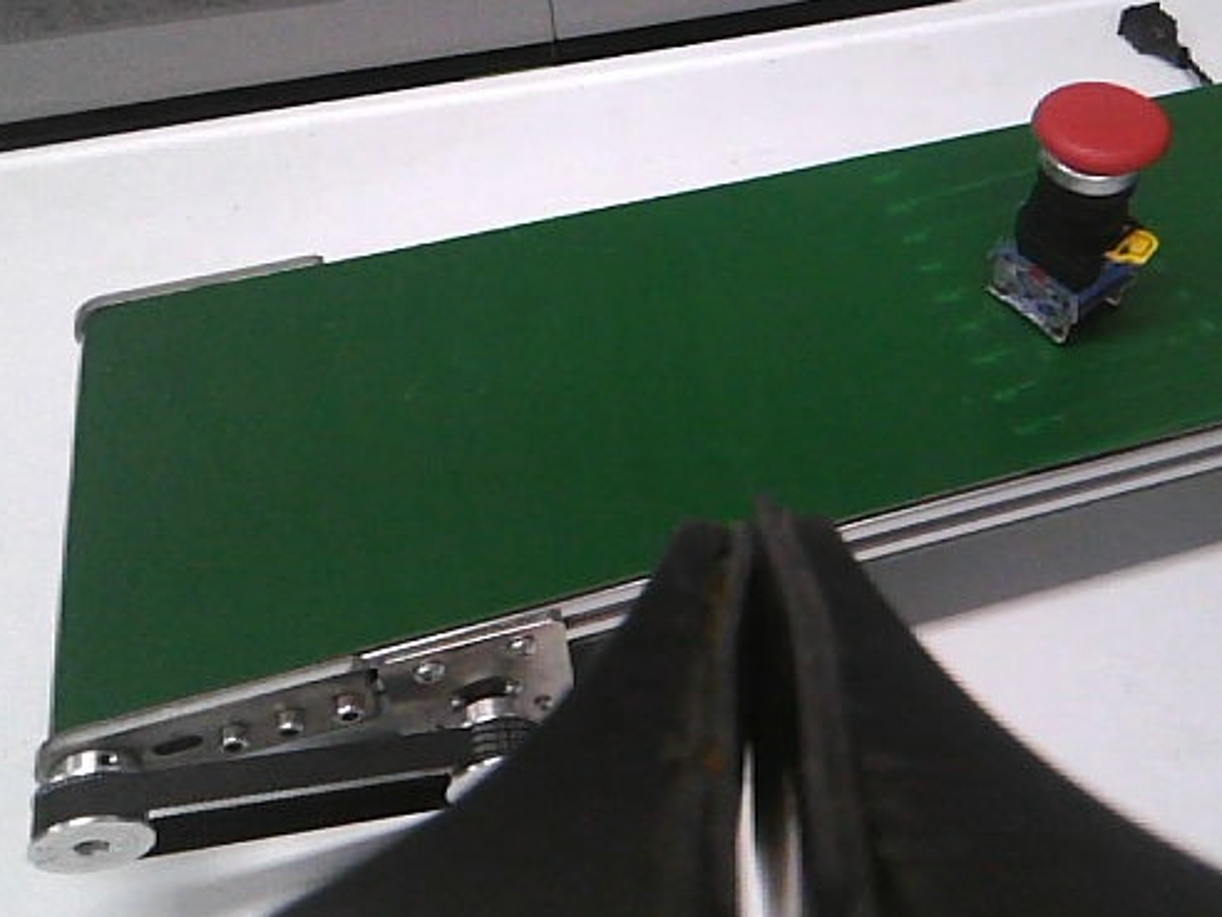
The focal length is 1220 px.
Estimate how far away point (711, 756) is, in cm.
7.7
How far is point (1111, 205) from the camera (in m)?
0.347
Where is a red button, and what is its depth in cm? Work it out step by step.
Location: (1104, 127)
Edge pixels: (1034, 129), (1171, 129)
Span in the image = 1171 - 1034 = 137 px
True span: about 3.6 cm
Distance = focal length * true span / span in the image = 1220 * 3.6 / 137 = 32.1 cm
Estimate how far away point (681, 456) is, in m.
0.358
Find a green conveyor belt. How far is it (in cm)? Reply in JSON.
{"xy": [336, 460], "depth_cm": 35.8}
